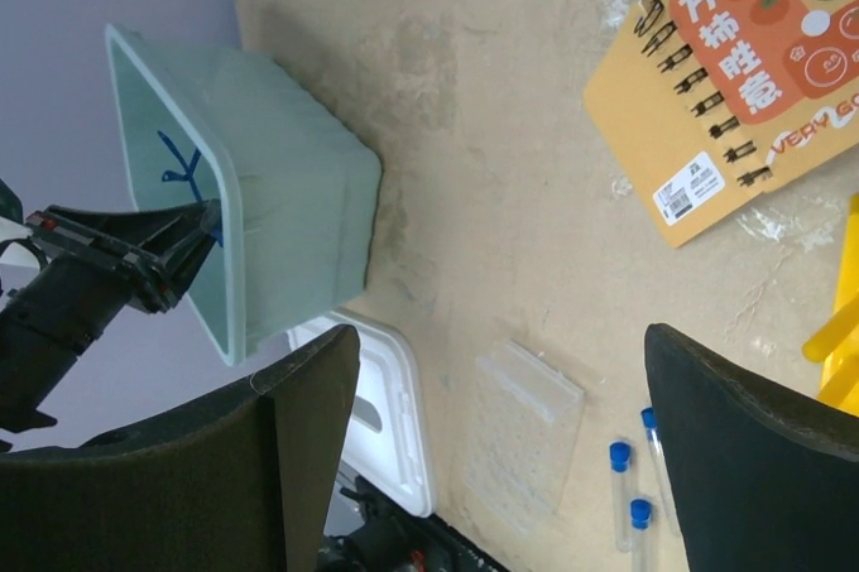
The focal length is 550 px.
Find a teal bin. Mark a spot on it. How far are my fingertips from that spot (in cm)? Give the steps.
Where the fingertips would meet: at (500, 334), depth ≈ 15.0 cm
Teal bin: at (234, 139), depth ≈ 40.5 cm
Forward = object depth - fingertip depth = 40.5 - 15.0 = 25.5 cm
Right of the fingertips ≈ -20.1 cm
Down from the fingertips ≈ -11.8 cm
Distance = √(forward² + right² + down²) = √(25.5² + (-20.1)² + (-11.8)²) = 34.5 cm
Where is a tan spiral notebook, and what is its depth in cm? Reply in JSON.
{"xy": [769, 59], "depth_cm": 22.0}
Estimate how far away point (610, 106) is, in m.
0.298
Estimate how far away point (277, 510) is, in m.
0.096
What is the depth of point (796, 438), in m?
0.073
